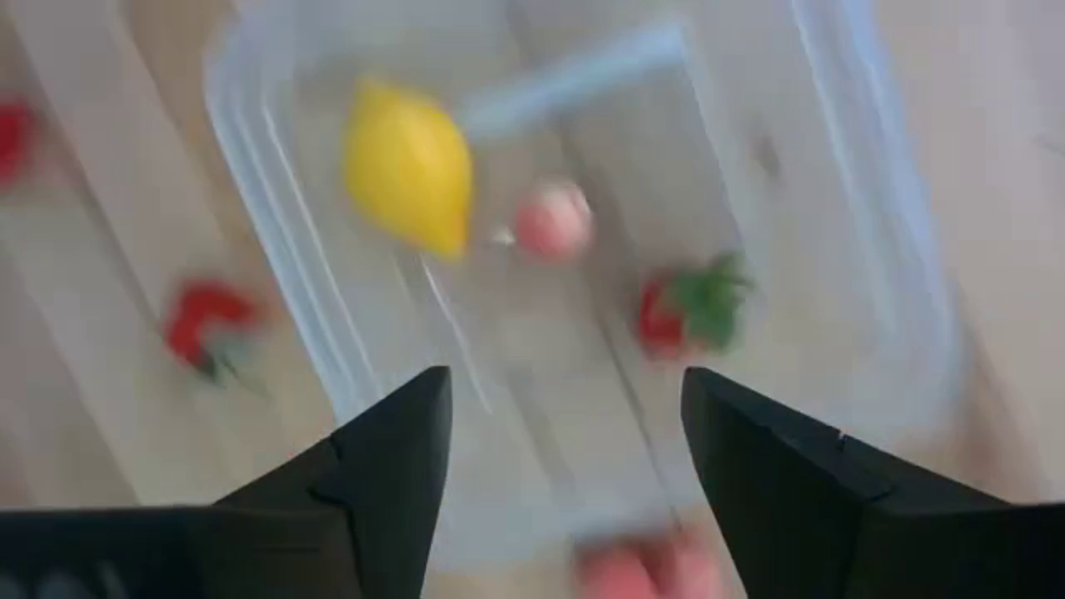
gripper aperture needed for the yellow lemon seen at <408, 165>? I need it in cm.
5.0 cm
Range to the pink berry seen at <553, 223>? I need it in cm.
21.7 cm
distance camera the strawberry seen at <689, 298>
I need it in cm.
21.9 cm
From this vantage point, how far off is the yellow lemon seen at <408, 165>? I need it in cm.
20.6 cm
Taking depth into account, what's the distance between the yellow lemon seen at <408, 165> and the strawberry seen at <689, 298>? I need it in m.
0.122 m
